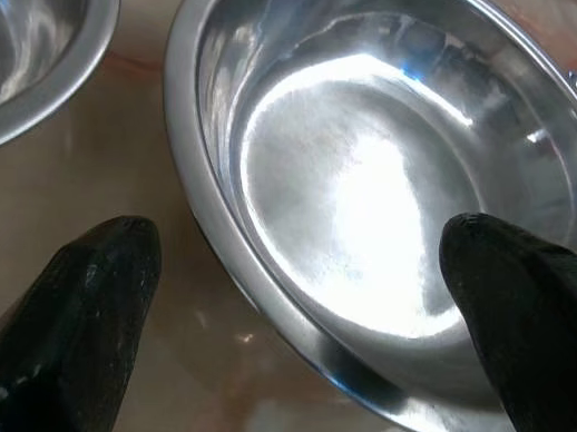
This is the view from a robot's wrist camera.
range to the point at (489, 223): 9.2 centimeters
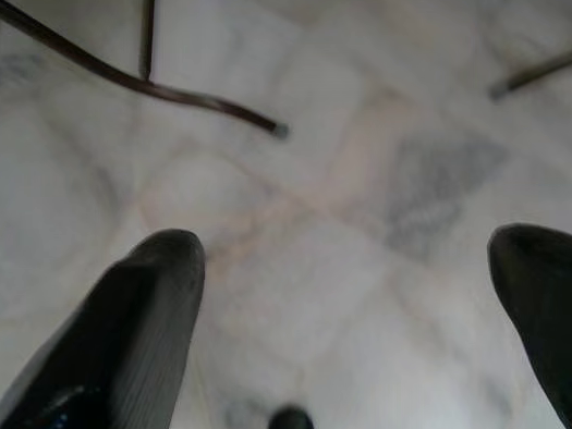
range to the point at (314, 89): 81.5 centimeters
